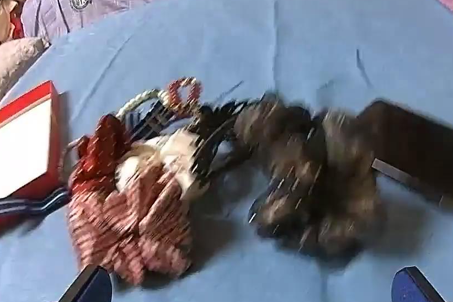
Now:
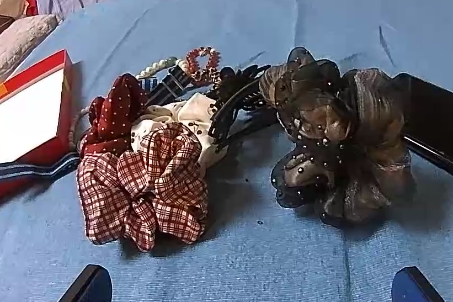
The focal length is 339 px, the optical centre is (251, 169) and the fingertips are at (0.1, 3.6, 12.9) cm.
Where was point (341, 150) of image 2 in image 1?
[313, 189]
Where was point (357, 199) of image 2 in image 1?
[332, 232]
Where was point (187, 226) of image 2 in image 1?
[173, 262]
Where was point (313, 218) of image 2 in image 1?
[291, 251]
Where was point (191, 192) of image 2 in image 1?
[175, 230]
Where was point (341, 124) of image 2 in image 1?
[312, 165]
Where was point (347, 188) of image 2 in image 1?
[322, 222]
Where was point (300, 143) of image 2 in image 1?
[275, 183]
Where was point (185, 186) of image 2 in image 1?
[170, 223]
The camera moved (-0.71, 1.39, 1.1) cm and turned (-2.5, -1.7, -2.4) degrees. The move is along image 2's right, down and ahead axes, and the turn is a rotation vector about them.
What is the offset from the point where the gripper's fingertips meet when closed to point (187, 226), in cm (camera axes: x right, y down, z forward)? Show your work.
Match in image 1: (173, 262)
Lens distortion: too large to triangulate
Estimated depth ≈ 19.7 cm
Right of the camera = (x - centre x) · depth / focal length = (187 - 251) · 19.7 / 339 = -3.7 cm
Down from the camera = (y - centre y) · depth / focal length = (226 - 169) · 19.7 / 339 = 3.3 cm
Offset = (right, down, depth) - fingertips = (-3.7, 3.3, 19.7) - (0.1, 3.6, 12.9) = (-3.8, -0.3, 6.8) cm
Between the fingers? no
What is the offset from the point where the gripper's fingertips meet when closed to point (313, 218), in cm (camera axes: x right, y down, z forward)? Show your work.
Match in image 1: (291, 251)
Lens distortion: too large to triangulate
Estimated depth ≈ 20.4 cm
Right of the camera = (x - centre x) · depth / focal length = (313 - 251) · 20.4 / 339 = 3.7 cm
Down from the camera = (y - centre y) · depth / focal length = (218 - 169) · 20.4 / 339 = 2.9 cm
Offset = (right, down, depth) - fingertips = (3.7, 2.9, 20.4) - (0.1, 3.6, 12.9) = (3.6, -0.7, 7.5) cm
Between the fingers? no
